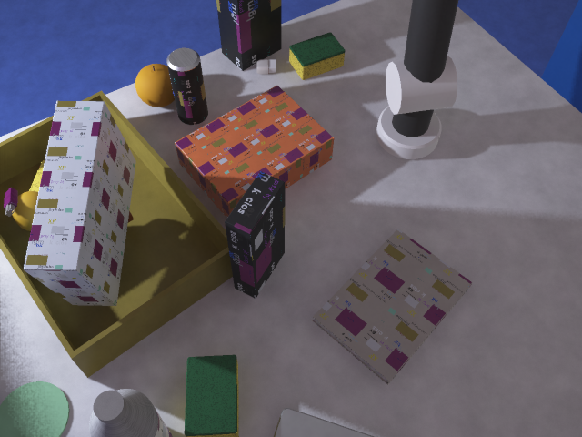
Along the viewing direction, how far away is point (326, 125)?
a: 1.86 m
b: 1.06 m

b

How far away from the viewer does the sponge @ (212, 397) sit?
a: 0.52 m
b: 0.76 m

b

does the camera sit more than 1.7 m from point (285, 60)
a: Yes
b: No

b

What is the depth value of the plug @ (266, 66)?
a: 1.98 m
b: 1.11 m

b

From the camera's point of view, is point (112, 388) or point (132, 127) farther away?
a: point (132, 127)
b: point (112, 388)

a

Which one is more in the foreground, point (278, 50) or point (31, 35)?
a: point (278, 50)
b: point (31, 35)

a

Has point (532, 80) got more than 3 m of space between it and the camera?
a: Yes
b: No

b

